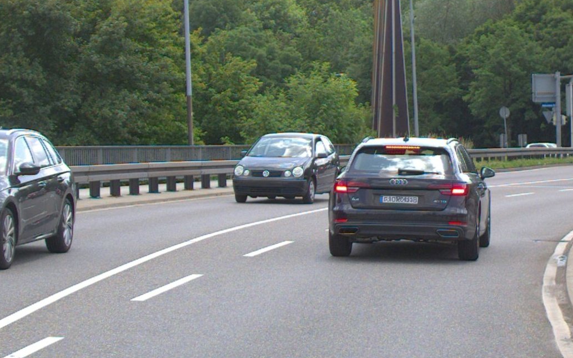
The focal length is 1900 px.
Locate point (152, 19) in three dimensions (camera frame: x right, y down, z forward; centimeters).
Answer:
(-390, -463, 5540)

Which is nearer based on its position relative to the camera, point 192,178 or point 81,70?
point 192,178

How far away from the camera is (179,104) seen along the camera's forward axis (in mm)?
58017

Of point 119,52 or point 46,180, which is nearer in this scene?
point 46,180

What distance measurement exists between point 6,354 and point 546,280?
329 inches

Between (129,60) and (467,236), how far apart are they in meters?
31.9

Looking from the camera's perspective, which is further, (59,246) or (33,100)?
(33,100)

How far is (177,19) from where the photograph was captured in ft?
183

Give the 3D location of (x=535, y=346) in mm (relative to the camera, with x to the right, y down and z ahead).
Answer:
(1811, 1213, 13850)

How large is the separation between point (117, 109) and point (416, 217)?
3131 cm

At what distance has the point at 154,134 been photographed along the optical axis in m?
55.4

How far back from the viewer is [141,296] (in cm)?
1725

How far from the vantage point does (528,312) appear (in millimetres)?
16362

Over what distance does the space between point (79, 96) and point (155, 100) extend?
2.22 metres

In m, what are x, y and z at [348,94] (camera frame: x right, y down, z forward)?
(2.11, -2.86, 64.86)

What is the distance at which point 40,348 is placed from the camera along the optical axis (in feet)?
43.3

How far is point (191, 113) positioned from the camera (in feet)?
189

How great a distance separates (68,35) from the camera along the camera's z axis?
51.9 metres

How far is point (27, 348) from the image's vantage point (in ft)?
43.5

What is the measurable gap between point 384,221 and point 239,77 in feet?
153

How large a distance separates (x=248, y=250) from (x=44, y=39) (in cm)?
2922

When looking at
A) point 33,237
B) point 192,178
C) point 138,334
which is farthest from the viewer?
point 192,178

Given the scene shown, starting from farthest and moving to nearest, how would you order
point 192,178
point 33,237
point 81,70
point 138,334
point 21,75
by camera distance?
point 81,70 → point 21,75 → point 192,178 → point 33,237 → point 138,334
